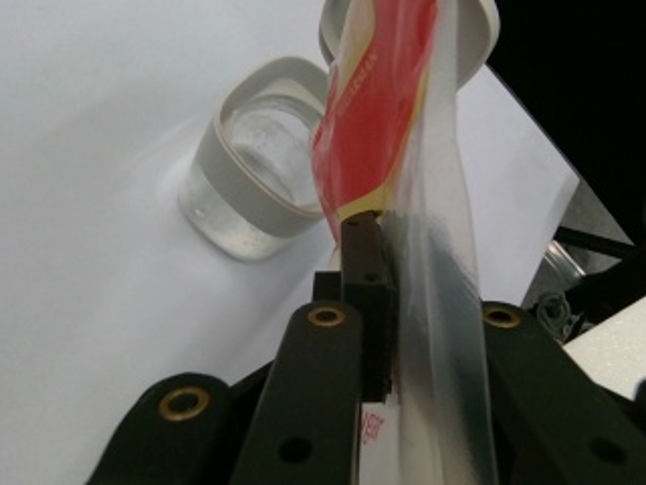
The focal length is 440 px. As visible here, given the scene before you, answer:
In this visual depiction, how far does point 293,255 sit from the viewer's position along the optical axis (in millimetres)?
303

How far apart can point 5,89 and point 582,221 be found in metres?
1.68

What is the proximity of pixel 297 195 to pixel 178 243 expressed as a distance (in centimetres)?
8.4

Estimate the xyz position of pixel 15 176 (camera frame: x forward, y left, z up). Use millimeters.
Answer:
(244, 167, 36)

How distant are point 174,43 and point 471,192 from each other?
26.8cm

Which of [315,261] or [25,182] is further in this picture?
[315,261]

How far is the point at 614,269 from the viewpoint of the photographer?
46.5cm

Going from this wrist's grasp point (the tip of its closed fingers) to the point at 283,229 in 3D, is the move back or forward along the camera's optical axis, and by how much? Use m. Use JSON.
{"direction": "forward", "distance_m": 0.110}

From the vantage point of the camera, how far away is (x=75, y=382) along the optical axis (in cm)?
23.2

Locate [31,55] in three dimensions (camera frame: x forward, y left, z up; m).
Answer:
(0.263, 0.171, 0.110)

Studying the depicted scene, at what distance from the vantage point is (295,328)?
75 mm

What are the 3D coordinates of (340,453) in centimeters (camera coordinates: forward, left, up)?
(5.0, -0.2, -2.4)

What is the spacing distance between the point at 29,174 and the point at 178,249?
3.48 inches

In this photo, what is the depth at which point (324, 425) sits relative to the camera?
0.05m

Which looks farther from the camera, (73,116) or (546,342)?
(73,116)

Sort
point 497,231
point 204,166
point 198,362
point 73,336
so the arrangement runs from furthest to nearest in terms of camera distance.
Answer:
point 497,231, point 198,362, point 73,336, point 204,166

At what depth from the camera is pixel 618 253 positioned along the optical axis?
49.19 inches

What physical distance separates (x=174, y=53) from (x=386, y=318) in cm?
28.4

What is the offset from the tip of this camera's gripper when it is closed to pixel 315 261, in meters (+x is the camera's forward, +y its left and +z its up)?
(0.198, 0.019, -0.012)

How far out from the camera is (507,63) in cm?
114.9

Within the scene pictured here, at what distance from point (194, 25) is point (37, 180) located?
0.503 feet

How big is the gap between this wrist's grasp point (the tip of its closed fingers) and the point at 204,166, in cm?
13.1

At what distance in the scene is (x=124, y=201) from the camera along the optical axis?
265 millimetres

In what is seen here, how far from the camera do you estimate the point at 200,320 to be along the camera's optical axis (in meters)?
0.27

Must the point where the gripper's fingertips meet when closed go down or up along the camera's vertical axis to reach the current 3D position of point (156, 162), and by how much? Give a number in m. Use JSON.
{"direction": "up", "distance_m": 0.052}

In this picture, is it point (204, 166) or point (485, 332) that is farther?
point (204, 166)

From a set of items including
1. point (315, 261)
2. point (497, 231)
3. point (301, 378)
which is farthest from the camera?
point (497, 231)
